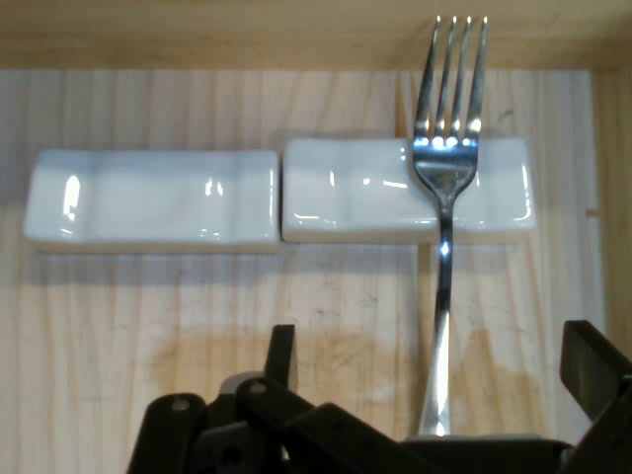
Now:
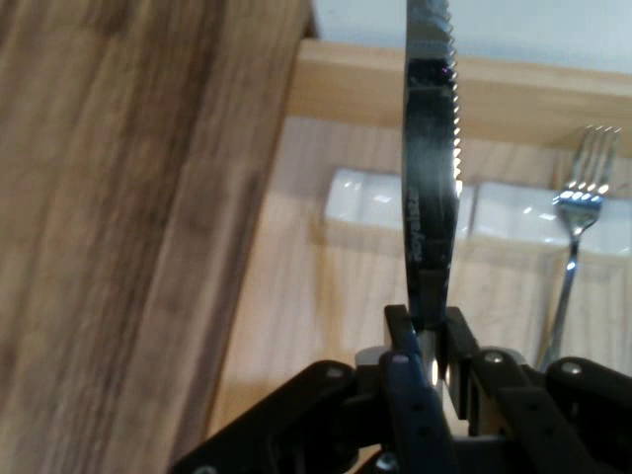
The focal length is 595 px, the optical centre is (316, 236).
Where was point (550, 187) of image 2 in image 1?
[395, 133]
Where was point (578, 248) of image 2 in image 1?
[452, 226]
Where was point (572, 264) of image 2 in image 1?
[446, 250]
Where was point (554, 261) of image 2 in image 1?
[419, 251]
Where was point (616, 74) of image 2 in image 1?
out of view
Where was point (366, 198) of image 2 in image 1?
[102, 197]
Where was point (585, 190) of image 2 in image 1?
[448, 130]
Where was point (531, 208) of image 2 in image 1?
[372, 173]
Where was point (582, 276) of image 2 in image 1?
[463, 268]
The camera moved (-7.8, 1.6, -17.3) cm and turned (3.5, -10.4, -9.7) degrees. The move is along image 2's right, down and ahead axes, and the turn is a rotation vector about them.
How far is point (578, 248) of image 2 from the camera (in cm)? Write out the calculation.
Same point in image 1: (452, 226)
Lens distortion: small
Corrected for the turn = (452, 226) rotated by (-3.5, 10.4, 9.7) degrees = (568, 297)
Disparity in y = 297 - 248 = 49 px
Pixels from centre = 297 - 236 = 61 px
Depth = (focal length * move down - pixels from centre * move ahead) / disparity = (595 * 1.6 - 61 * (-17.3)) / 49 = (952 - (-1055.3)) / 49 = 2007.3 / 49 = 41.0 cm
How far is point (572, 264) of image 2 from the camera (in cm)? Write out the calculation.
Same point in image 1: (446, 250)
Lens distortion: small
Corrected for the turn = (446, 250) rotated by (-3.5, 10.4, 9.7) degrees = (558, 321)
Disparity in y = 321 - 264 = 57 px
Pixels from centre = 321 - 236 = 85 px
Depth = (focal length * move down - pixels from centre * move ahead) / disparity = (595 * 1.6 - 85 * (-17.3)) / 57 = (952 - (-1470.5)) / 57 = 2422.5 / 57 = 42.5 cm
